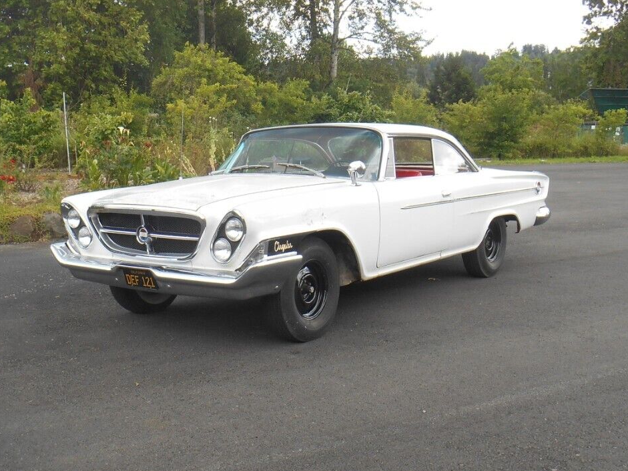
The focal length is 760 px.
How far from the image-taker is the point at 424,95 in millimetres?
31324

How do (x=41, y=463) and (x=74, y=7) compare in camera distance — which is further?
(x=74, y=7)

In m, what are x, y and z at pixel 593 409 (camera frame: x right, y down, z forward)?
(1.44, 0.90, 4.14)

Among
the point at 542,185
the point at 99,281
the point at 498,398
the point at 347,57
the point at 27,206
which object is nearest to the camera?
the point at 498,398

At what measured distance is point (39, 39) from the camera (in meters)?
30.2

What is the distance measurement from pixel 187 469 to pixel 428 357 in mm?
2105

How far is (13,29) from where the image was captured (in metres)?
34.3

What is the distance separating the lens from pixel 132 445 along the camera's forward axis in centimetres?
351

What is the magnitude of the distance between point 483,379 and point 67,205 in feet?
10.1

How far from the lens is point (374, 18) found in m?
35.1

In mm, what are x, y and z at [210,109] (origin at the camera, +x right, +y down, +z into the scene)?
(-2403, -2935, 17361)

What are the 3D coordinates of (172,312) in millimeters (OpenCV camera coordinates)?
(-1128, 613, 5978)

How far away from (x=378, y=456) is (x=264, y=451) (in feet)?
1.68

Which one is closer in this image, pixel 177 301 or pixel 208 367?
pixel 208 367

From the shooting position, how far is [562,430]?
3.86 metres

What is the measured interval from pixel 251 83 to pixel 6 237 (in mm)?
14856

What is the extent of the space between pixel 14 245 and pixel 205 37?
32058 mm

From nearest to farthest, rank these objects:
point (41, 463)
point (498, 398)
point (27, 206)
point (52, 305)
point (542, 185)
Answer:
point (41, 463) → point (498, 398) → point (52, 305) → point (542, 185) → point (27, 206)

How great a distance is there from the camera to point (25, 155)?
43.0 ft

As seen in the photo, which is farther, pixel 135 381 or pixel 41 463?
pixel 135 381

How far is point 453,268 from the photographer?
26.2 ft

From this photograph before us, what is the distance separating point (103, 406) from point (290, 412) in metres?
0.99

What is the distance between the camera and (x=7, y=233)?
8986 mm
